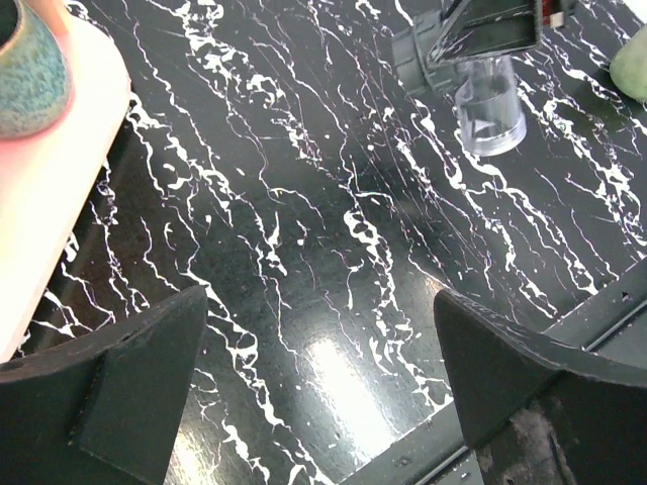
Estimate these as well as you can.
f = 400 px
Relative to the end effector, the nut at (x=417, y=67) falls on the right.
Depth-wise, along the approach, the teal cup at (x=25, y=67) lies in front of the fingers by 20.4 cm.
In this image, the teal cup at (x=25, y=67) sits on the gripper's left.
